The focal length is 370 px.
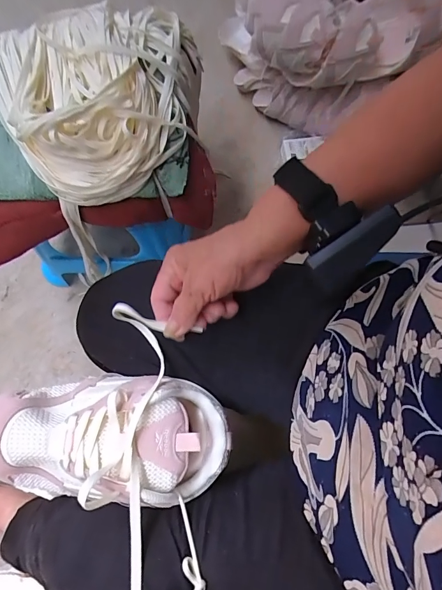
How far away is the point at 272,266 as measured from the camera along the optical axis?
30.5 cm

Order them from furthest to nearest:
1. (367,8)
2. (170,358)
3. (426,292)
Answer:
(367,8)
(170,358)
(426,292)

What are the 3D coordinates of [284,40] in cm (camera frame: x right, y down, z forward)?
(11.8, -47.5, 73.7)

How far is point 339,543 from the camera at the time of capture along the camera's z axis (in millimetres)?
272

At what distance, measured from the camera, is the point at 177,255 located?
309mm

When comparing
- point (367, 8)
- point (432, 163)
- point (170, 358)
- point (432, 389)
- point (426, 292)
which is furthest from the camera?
point (367, 8)

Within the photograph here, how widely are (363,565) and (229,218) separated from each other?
0.706 m

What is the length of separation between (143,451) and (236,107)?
855mm

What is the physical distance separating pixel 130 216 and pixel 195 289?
0.279 m

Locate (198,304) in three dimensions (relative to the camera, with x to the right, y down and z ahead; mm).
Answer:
(-18, 8, 296)

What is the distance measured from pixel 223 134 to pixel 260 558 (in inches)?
33.58

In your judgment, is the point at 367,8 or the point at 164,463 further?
the point at 367,8

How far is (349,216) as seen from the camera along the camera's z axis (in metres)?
0.268

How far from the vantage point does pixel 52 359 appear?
721 mm

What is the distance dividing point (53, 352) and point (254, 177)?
596 millimetres

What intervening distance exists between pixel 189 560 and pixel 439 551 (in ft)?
0.638

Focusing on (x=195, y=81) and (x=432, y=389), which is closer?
(x=432, y=389)

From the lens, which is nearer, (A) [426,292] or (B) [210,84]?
(A) [426,292]

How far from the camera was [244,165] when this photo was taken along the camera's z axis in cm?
90.6

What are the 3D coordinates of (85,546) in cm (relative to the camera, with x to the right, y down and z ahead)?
(-11.2, 20.8, 29.2)

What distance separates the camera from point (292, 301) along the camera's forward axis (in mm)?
348

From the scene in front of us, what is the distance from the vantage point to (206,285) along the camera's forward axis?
0.939 feet

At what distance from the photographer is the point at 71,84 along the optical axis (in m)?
0.481
